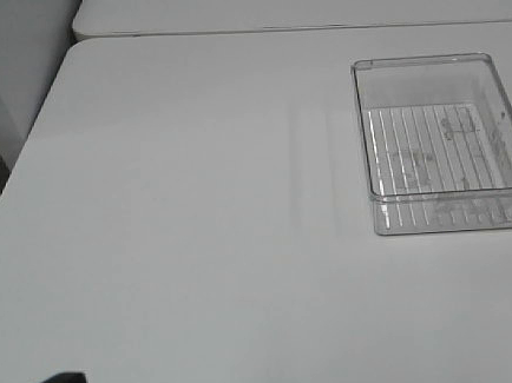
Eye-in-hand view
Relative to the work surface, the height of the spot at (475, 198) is 4 centimetres.
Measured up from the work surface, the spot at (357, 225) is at 0 centimetres.
